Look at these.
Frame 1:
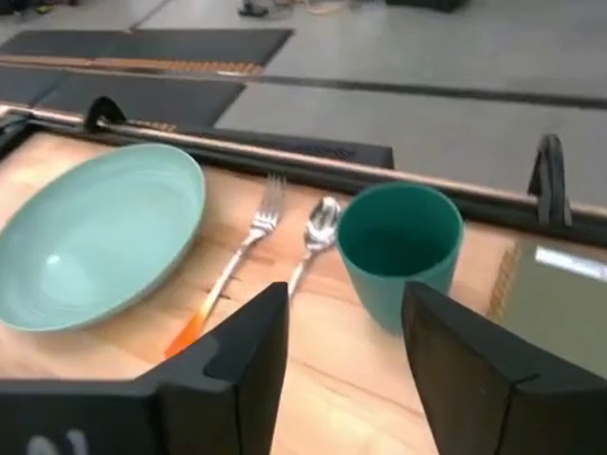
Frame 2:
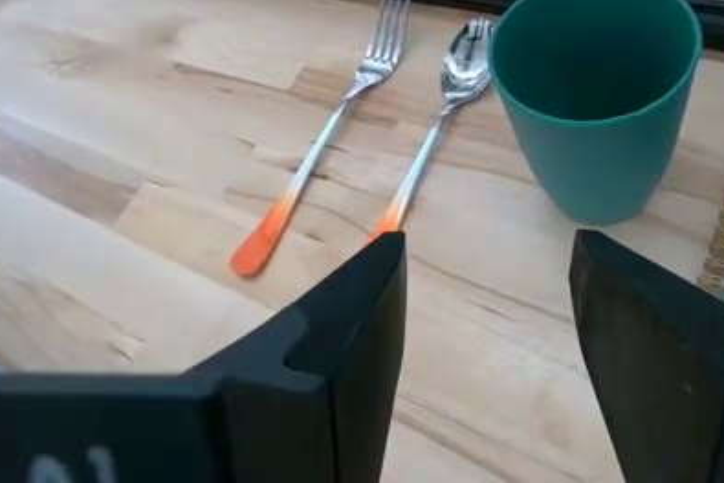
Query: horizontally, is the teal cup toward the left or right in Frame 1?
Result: Right
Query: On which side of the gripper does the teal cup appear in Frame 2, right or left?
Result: Right
